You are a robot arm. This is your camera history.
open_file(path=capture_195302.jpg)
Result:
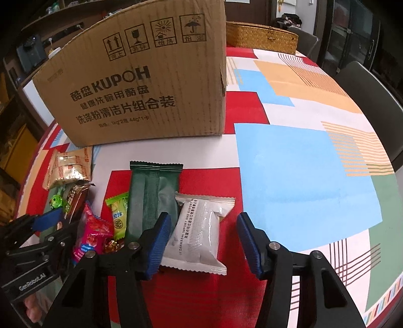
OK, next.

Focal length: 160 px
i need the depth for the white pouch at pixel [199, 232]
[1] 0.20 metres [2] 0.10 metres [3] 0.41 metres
[2] 0.10 metres
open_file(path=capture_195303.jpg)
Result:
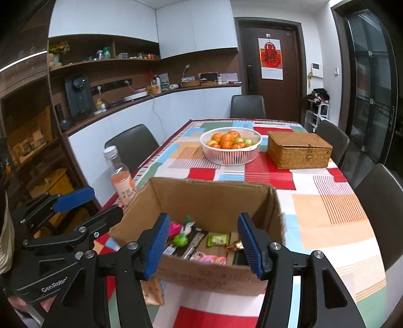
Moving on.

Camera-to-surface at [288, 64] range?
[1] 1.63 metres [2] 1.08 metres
[1] 1.63 metres
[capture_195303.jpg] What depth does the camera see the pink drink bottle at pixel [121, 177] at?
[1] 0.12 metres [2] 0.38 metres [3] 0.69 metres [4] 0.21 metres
[2] 0.38 metres
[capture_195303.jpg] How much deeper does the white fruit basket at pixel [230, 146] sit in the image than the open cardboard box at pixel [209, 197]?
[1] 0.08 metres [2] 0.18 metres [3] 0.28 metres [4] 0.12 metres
[3] 0.28 metres
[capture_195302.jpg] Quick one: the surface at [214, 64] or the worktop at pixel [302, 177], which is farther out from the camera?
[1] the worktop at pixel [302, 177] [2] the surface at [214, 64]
[1] the worktop at pixel [302, 177]
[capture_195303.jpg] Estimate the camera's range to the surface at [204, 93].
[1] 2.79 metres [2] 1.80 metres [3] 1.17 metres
[2] 1.80 metres
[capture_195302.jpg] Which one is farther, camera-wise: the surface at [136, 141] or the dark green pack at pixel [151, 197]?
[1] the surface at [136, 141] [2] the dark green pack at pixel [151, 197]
[1] the surface at [136, 141]
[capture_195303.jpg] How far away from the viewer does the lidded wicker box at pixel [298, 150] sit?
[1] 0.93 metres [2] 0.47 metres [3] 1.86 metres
[2] 0.47 metres
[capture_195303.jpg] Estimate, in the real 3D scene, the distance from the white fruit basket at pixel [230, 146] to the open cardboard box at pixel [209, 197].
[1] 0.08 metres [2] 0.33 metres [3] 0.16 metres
[2] 0.33 metres
